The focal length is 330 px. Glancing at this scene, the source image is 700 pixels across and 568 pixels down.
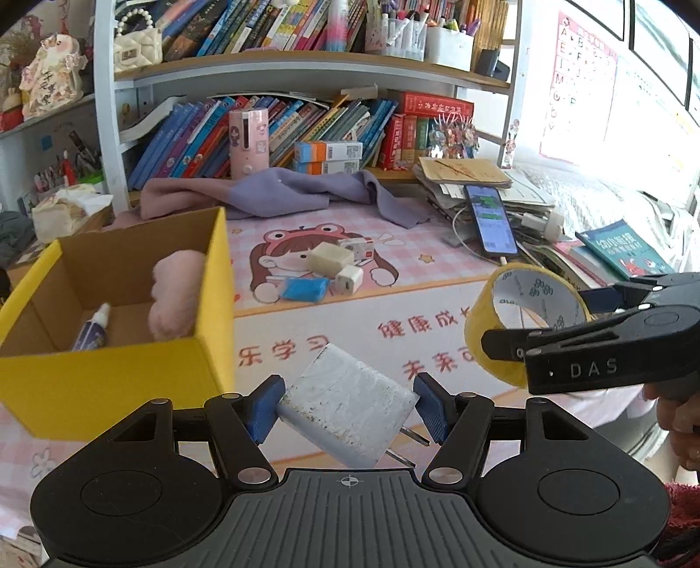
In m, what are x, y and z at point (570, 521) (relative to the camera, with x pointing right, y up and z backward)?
(0.040, -0.040, -0.039)

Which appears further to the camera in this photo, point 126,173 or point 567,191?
point 567,191

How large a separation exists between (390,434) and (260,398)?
0.170ft

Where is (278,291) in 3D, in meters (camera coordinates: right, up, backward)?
(-0.096, 0.014, -0.420)

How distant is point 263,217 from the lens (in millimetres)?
600

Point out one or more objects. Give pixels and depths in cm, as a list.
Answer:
- small tube (94, 329): 28.8 cm
- table (393, 306): 41.1 cm
- yellow box (114, 385): 18.1 cm
- white charger (345, 408): 12.7 cm
- pink plush (174, 297): 29.8 cm

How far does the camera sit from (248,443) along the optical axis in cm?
7.2

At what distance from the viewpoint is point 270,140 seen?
671mm

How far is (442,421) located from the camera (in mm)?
100

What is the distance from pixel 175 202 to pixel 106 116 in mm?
263

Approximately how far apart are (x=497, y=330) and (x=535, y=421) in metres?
0.105

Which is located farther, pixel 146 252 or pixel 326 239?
pixel 326 239

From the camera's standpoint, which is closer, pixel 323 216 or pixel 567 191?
pixel 323 216

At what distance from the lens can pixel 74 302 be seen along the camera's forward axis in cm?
32.0

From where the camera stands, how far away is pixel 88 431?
0.206 m

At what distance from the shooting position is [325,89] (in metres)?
0.755

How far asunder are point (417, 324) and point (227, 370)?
0.740 feet

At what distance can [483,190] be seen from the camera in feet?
1.886
